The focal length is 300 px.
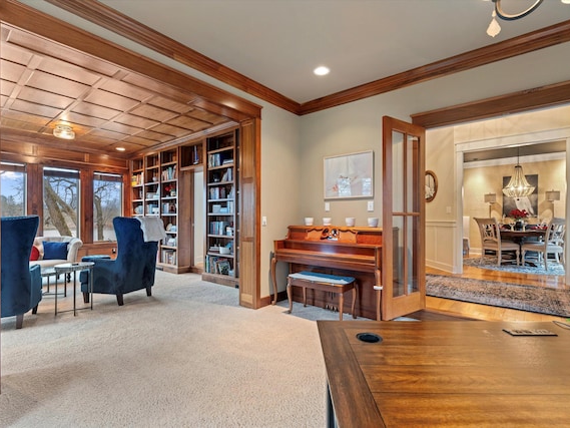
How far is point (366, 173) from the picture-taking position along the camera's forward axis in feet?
12.3

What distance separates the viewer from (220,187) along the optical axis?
561 cm

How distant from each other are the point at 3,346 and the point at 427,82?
16.0ft

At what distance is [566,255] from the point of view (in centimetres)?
456

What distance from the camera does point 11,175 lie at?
581cm

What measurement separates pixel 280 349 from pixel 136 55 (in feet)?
9.35

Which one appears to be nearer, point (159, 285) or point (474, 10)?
point (474, 10)

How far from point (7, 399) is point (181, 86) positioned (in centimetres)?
275

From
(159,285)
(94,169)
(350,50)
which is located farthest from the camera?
(94,169)

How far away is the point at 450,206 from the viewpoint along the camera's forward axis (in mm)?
5732

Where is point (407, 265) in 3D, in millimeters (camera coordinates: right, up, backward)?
(1365, -568, -3307)

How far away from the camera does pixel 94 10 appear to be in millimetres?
2358

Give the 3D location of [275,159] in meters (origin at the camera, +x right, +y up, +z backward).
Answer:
(-0.12, 0.74, -4.11)

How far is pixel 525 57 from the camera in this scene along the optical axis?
8.96 ft

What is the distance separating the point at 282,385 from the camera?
80.5 inches

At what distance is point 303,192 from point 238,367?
270cm

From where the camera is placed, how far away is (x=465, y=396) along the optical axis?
704mm

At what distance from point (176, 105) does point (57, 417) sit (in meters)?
3.54

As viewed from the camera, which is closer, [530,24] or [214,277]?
[530,24]

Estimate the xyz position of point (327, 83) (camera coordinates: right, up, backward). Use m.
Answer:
(0.52, 1.61, -3.68)

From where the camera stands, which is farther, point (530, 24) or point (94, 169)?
point (94, 169)

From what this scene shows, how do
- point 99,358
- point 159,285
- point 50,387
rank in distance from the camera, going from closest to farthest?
1. point 50,387
2. point 99,358
3. point 159,285

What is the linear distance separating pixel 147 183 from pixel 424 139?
5955mm
